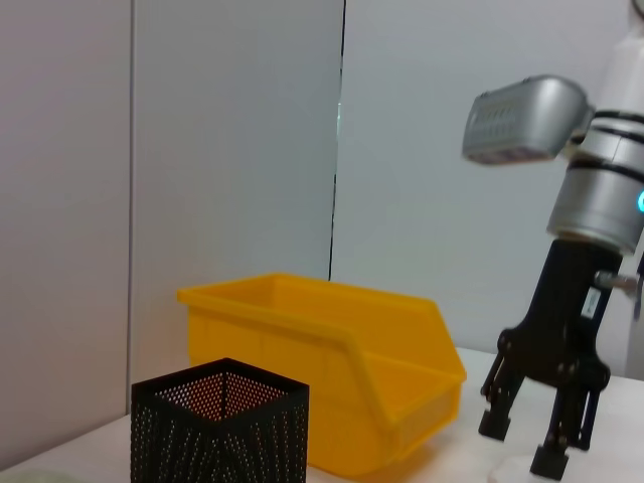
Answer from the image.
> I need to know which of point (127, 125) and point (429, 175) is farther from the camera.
Point (429, 175)
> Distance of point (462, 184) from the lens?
0.826 metres
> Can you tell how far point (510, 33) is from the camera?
0.782 metres
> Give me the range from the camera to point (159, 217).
0.576 metres
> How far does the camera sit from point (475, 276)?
0.831 metres
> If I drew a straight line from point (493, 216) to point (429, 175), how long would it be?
0.103 metres
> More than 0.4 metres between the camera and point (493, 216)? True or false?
True
